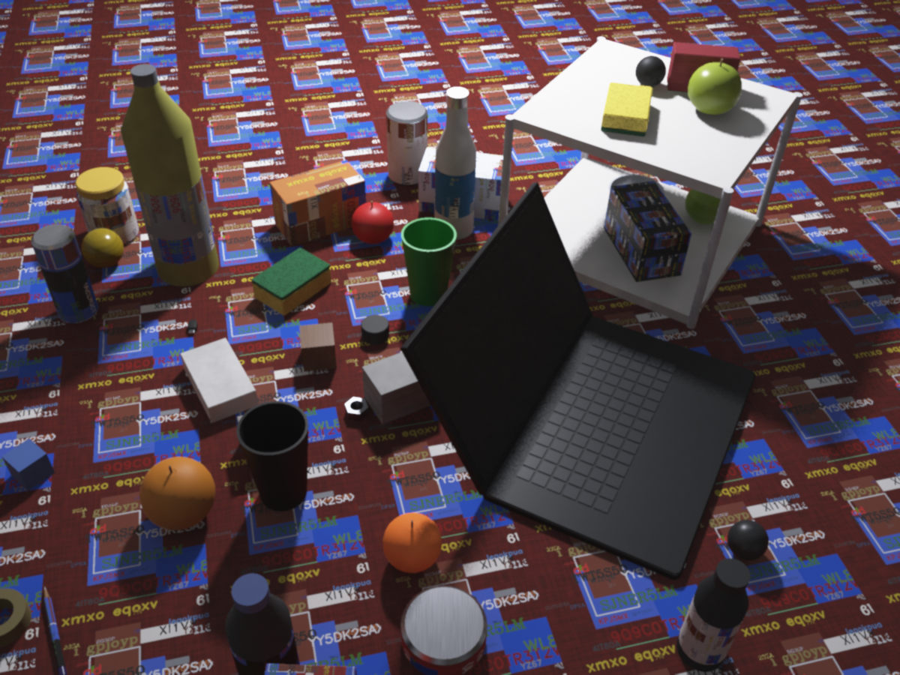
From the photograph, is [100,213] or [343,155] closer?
[100,213]

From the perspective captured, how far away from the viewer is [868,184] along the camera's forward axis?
1524 mm

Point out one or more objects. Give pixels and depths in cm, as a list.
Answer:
- box [317, 202]: 134.5 cm
- jar [106, 202]: 130.5 cm

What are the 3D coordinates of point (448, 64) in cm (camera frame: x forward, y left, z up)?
(180.4, 0.2, 54.1)

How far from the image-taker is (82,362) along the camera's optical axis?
118.7 cm

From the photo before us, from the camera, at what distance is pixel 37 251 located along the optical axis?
1154 mm

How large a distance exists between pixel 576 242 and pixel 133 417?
674mm

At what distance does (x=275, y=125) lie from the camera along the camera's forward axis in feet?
5.33

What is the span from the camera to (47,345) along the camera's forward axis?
1.21 meters

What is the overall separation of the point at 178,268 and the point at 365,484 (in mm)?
450

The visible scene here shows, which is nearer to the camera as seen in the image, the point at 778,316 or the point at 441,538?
the point at 441,538

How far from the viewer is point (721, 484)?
3.493ft

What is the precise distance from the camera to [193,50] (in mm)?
1824

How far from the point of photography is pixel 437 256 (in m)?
1.21

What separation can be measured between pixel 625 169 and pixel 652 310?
357mm

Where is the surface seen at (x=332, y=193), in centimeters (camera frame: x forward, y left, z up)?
(135.0, 17.4, 21.3)

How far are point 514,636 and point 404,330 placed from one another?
1.532 feet
